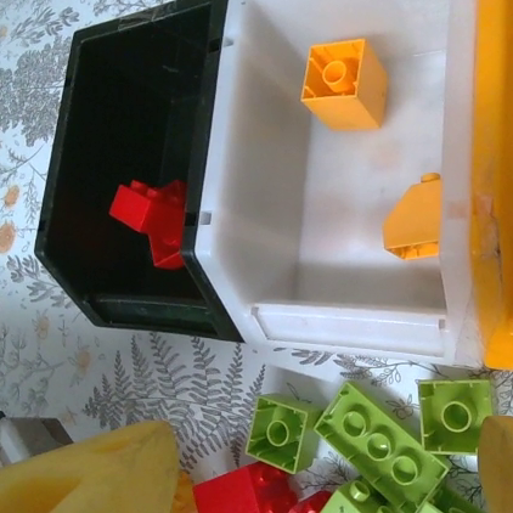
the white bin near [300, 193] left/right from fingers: 12mm left.
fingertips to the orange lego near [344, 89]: 12mm right, 48mm up, 190mm forward.
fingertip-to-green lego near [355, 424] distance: 156mm.
